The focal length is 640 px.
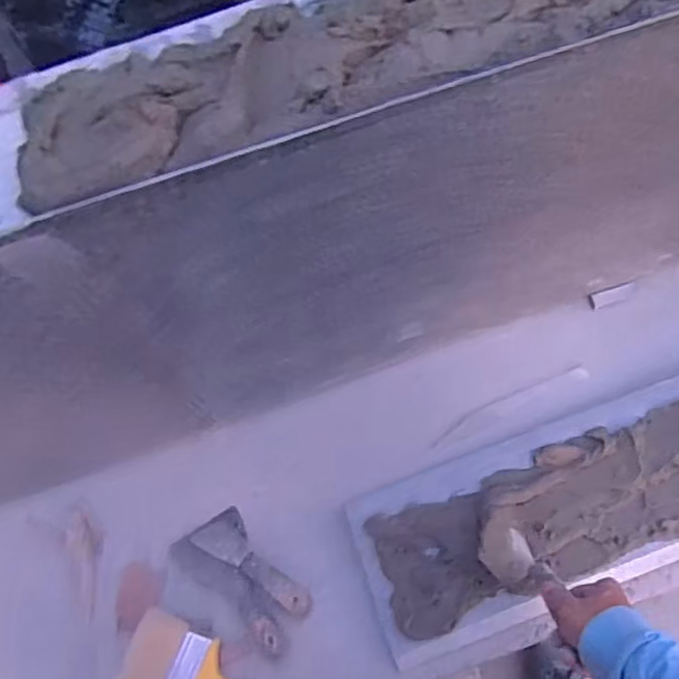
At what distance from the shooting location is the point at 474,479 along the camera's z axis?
784 millimetres

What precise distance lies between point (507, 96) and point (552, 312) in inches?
17.04

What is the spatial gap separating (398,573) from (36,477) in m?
0.490

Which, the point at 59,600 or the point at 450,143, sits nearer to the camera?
the point at 450,143

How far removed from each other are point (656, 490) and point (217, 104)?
2.061 feet

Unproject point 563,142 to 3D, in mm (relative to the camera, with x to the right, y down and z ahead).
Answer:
(208, -177, 605)

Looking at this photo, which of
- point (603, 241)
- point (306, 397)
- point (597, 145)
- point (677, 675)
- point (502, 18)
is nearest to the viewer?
point (677, 675)

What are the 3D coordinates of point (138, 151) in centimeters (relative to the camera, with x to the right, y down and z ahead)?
(-15.1, -13.9, 55.8)

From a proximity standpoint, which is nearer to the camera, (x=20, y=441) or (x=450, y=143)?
(x=450, y=143)

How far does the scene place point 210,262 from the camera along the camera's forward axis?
2.067 feet

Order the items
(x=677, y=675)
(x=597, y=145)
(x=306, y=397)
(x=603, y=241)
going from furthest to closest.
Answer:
1. (x=306, y=397)
2. (x=603, y=241)
3. (x=597, y=145)
4. (x=677, y=675)

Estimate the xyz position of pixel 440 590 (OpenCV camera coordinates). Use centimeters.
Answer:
(12.0, 30.0, 72.5)

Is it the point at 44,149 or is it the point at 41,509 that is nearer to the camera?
the point at 44,149

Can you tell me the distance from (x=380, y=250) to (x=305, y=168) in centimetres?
15.8

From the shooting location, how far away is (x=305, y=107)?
1.818 feet

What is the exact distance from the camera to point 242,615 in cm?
77.5

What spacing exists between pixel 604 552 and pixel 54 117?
70.1 centimetres

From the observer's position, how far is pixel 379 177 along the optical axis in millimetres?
575

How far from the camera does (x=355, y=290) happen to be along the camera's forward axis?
29.23 inches

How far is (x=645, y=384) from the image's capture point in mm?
817

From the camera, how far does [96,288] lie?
1.968ft

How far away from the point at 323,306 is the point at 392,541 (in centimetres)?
30.0

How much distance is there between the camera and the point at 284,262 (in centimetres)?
66.3
